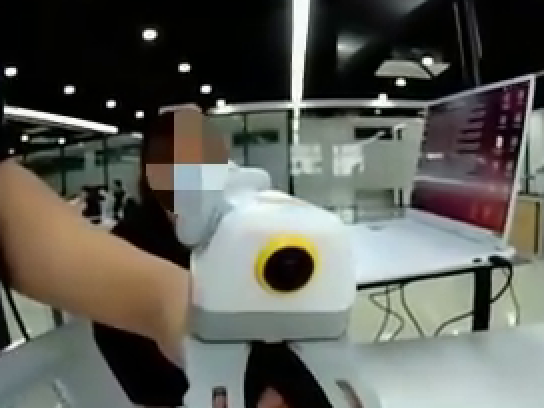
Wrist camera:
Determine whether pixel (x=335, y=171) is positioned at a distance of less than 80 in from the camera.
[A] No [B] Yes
A
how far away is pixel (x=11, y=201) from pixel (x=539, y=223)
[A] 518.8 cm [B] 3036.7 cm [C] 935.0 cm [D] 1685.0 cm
A
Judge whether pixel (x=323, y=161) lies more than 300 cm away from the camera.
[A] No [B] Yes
B
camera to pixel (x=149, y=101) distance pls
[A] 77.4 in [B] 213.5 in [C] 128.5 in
B
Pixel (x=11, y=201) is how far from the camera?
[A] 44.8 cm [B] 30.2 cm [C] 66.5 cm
B
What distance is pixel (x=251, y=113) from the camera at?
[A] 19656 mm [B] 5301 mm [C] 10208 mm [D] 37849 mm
B
